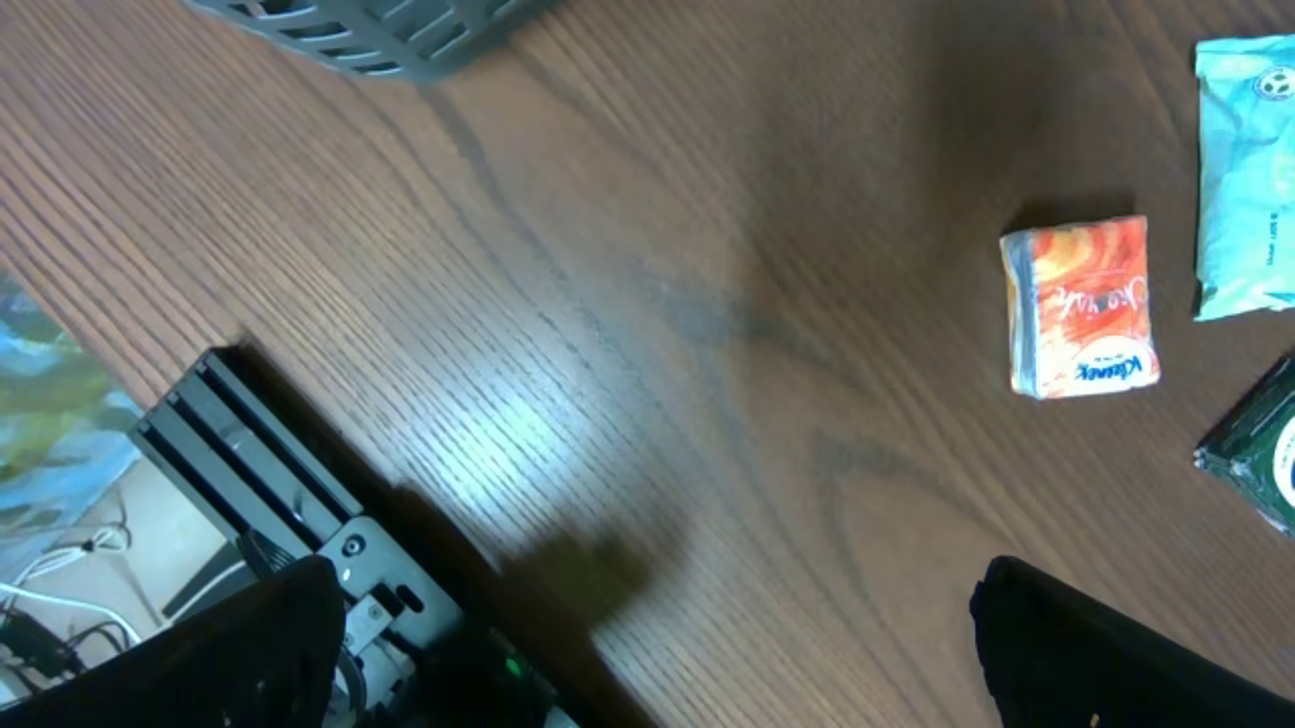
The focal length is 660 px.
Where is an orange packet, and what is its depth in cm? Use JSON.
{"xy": [1077, 265], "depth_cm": 26.9}
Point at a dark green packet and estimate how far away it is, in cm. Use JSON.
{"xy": [1247, 445], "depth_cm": 28.7}
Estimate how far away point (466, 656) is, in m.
0.298
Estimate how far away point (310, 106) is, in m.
0.313
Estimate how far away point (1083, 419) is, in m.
0.306
